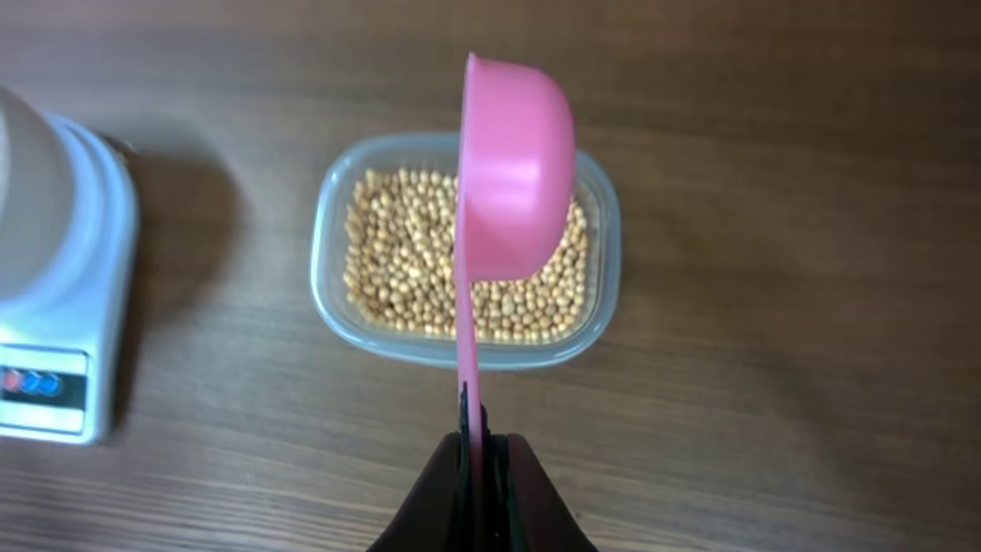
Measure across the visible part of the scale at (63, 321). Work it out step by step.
Actual size ≈ 20.9 cm
Edges: (44, 439), (89, 131)
Size in the image = √((89 − 44)² + (439 − 131)²) = 311 px
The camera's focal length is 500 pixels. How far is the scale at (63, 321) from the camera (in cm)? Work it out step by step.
Distance from the camera = focal length × actual size / size in the image = 500 × 20.9 / 311 = 33.6 cm
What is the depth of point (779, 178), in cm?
31.7
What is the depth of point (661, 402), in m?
0.306
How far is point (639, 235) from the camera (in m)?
0.320
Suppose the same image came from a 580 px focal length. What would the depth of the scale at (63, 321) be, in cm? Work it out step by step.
Distance from the camera = focal length × actual size / size in the image = 580 × 20.9 / 311 = 39.0 cm
